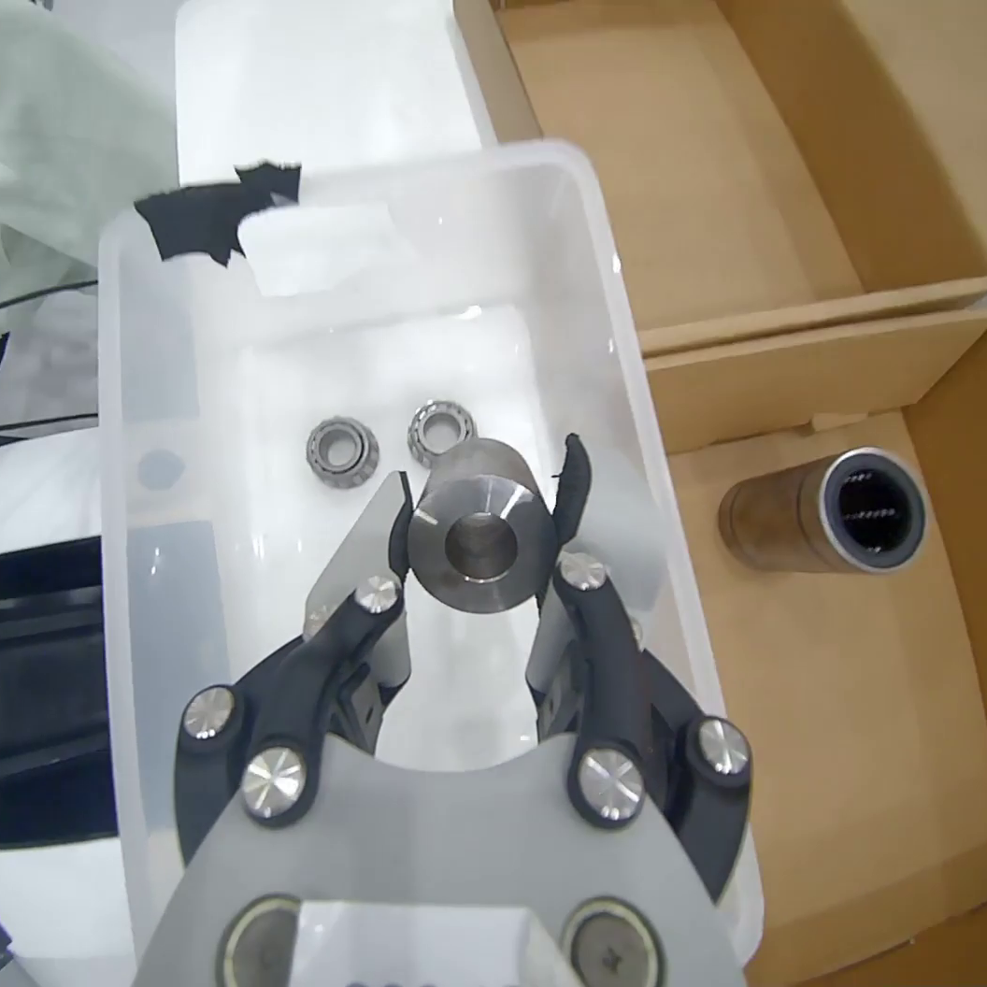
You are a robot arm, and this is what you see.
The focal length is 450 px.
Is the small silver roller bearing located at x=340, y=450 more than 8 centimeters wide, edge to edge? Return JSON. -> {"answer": false}
